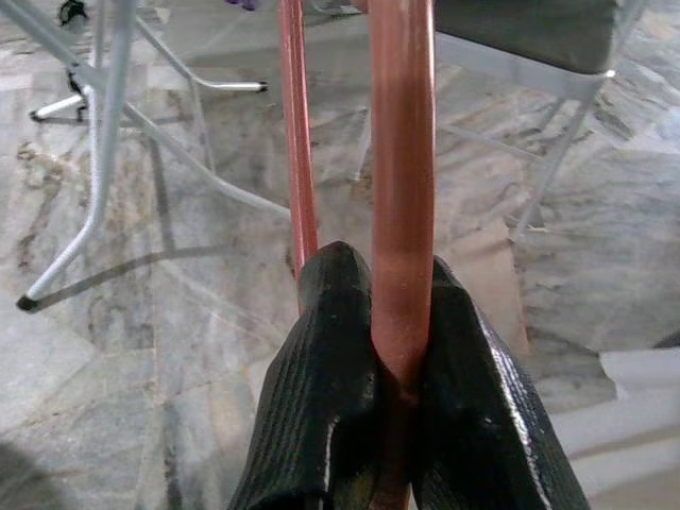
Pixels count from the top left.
farther from camera (the spot at pixel (29, 320) vs the spot at pixel (621, 106)) ... spot at pixel (621, 106)
farther from camera (the spot at pixel (168, 106) vs the spot at pixel (181, 395)) ... spot at pixel (168, 106)
farther from camera (the spot at pixel (566, 359) vs the spot at pixel (564, 252)) ... spot at pixel (564, 252)
viewer distance to the spot at pixel (645, 299) (centimetres) ... 96.1
the spot at pixel (645, 299) ↔ the spot at pixel (566, 359) distance (centimetres) ... 26.1
